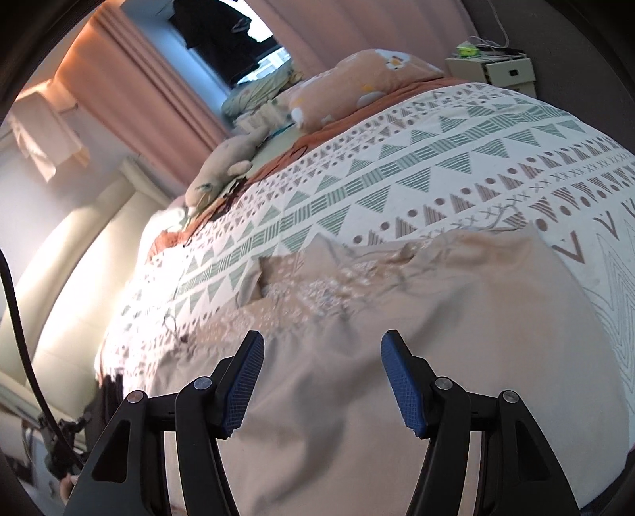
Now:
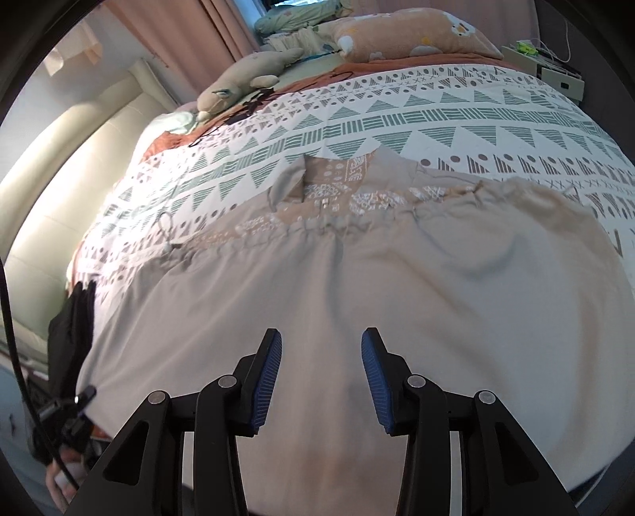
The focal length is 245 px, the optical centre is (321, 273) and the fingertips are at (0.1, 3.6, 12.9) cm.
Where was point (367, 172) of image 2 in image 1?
[306, 265]
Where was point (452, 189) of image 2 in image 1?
[379, 260]
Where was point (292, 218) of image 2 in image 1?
[259, 310]
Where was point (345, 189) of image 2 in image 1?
[292, 284]
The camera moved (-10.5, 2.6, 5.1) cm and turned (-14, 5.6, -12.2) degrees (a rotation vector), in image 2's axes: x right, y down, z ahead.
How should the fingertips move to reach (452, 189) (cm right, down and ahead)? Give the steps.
In image 1: (379, 260)
Lens distortion: too large to triangulate
Depth by eye ≈ 24.5 cm
Right of the camera ≈ 15.4 cm
Down from the camera ≈ -9.9 cm
From the fingertips = (right, down, depth) - fingertips = (15.4, -9.9, 24.5) - (0.1, 3.6, 12.9) = (15.3, -13.5, 11.6) cm
Between the fingers? no
